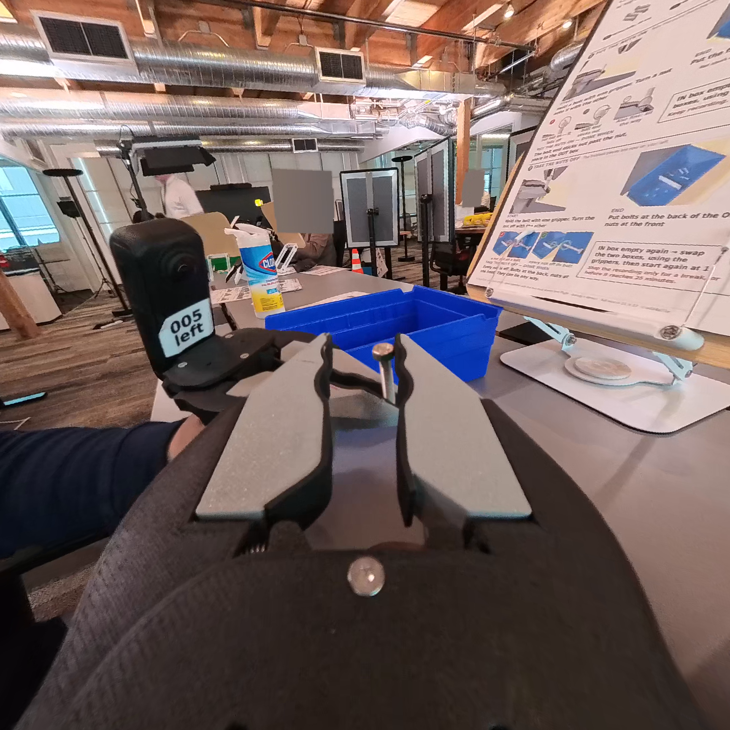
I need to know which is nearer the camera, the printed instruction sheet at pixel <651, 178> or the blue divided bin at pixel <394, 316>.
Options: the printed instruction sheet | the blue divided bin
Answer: the printed instruction sheet
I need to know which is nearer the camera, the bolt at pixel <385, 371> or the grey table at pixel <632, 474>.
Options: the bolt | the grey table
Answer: the bolt
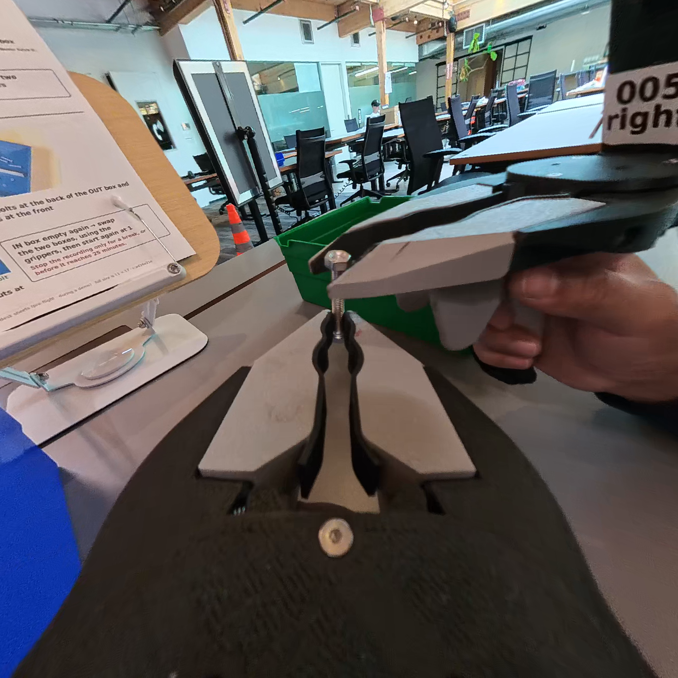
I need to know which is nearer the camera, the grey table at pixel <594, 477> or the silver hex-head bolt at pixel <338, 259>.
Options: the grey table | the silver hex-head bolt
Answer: the silver hex-head bolt
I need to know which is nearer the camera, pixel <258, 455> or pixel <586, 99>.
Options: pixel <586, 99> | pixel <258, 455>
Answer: pixel <258, 455>
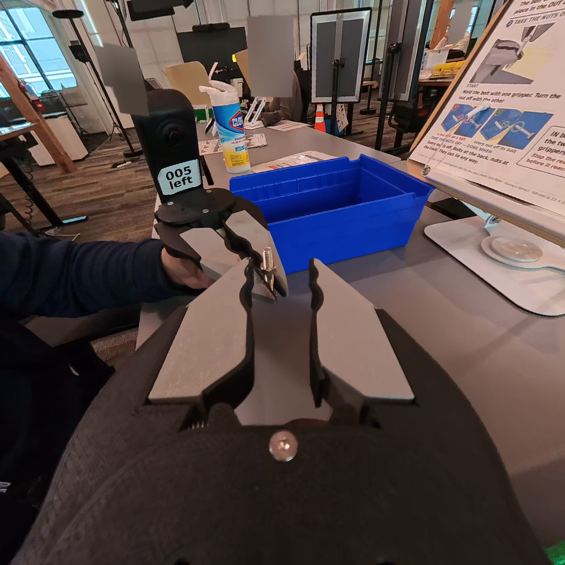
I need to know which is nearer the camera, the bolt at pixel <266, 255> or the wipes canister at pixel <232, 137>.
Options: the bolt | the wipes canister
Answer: the bolt
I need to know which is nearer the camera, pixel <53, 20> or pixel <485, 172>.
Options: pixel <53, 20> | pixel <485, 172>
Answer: pixel <485, 172>
